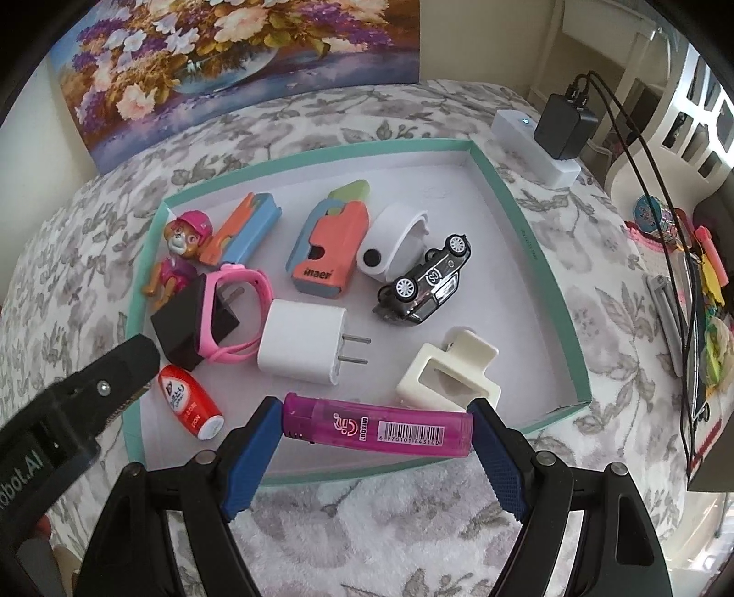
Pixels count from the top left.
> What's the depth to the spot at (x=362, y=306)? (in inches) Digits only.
7.1
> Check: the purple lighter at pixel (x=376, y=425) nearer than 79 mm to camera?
Nope.
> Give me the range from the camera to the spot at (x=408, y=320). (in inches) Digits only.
6.0
